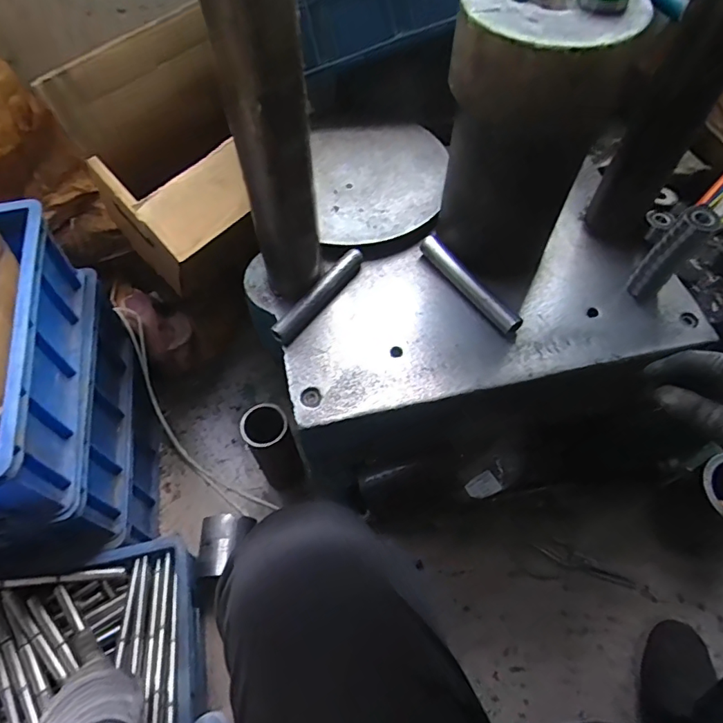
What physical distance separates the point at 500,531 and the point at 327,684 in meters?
0.566

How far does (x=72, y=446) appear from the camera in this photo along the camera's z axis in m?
0.640

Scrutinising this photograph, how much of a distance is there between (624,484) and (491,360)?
54.1cm

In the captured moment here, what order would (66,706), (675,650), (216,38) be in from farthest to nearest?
(675,650) → (66,706) → (216,38)

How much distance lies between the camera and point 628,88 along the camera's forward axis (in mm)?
512

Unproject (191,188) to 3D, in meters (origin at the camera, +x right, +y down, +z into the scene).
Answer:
(-0.235, -0.239, 0.683)

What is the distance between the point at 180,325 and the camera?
970mm

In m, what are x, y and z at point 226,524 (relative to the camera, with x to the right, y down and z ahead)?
(-0.215, 0.260, 0.788)

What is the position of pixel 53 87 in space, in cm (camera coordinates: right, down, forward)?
(-37.2, -33.1, 59.8)

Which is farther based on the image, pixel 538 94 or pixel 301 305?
pixel 301 305

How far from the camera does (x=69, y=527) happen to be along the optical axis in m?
0.642

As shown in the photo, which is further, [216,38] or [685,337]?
[685,337]

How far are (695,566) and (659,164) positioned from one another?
680 millimetres

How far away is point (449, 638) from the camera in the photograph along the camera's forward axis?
2.574 ft

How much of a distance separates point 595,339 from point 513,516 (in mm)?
448

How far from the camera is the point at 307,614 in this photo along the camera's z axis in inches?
14.63

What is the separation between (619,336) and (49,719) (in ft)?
2.342

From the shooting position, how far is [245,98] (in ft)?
1.206

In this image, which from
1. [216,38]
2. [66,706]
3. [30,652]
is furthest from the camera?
[30,652]

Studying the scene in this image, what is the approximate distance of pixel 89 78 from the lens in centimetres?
60.7

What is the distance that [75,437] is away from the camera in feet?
2.133

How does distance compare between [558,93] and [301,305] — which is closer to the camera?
[558,93]

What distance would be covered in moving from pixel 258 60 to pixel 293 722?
466 mm
